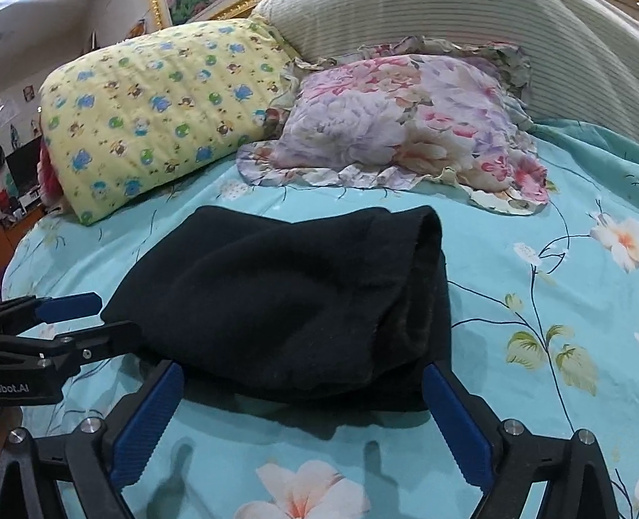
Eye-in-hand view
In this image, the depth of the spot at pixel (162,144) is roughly 423 millimeters.
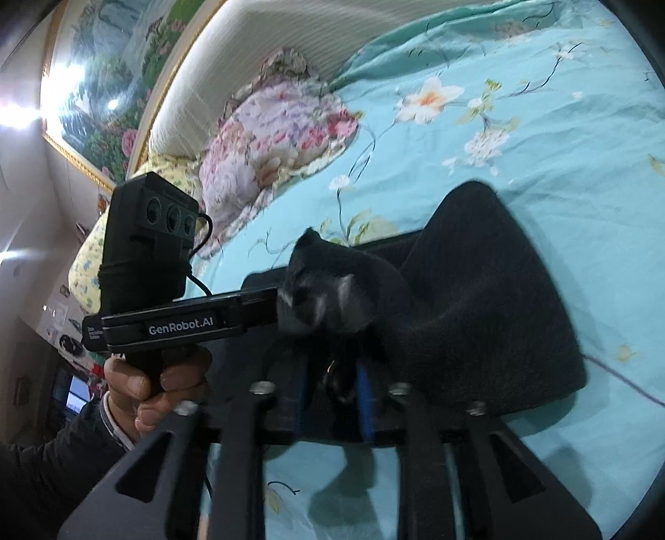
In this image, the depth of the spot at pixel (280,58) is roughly 364 millimeters.
